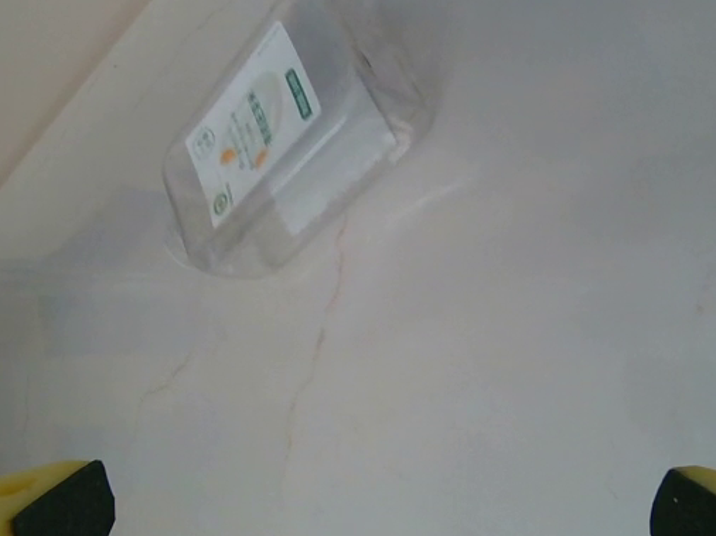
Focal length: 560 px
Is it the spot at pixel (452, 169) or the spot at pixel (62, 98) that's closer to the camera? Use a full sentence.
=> From the camera's viewpoint, the closer of the spot at pixel (452, 169) and the spot at pixel (62, 98) is the spot at pixel (452, 169).
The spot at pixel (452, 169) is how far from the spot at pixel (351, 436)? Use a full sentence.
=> In the real scene, the spot at pixel (351, 436) and the spot at pixel (452, 169) are separated by 142 millimeters, point to point.
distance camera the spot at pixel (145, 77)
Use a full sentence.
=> The depth of the spot at pixel (145, 77) is 437 millimeters.
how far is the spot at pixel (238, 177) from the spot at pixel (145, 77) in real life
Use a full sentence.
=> The segment joining the spot at pixel (145, 77) and the spot at pixel (238, 177) has a length of 220 millimeters.
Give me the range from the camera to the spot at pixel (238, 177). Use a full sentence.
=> Looking through the camera, the spot at pixel (238, 177) is about 274 millimeters away.
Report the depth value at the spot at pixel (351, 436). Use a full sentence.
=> As far as I can tell, the spot at pixel (351, 436) is 282 millimeters from the camera.
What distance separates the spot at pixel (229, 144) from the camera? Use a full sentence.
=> The spot at pixel (229, 144) is at a depth of 282 millimeters.
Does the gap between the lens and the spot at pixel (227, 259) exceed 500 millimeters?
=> no
